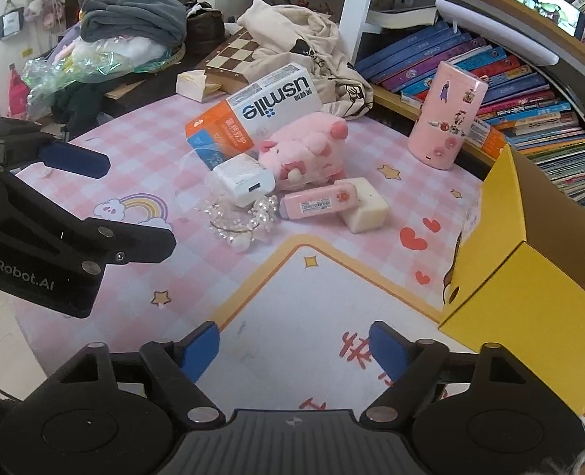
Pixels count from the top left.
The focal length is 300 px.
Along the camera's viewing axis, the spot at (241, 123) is 301 mm out.
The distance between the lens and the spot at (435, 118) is 395 mm.
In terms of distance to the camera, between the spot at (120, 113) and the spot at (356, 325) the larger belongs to the spot at (120, 113).
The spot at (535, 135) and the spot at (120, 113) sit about 760 mm from each other.
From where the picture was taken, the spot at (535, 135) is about 418 mm away.
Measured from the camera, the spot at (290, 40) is 426 mm away.
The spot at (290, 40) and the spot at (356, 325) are 443 mm apart.
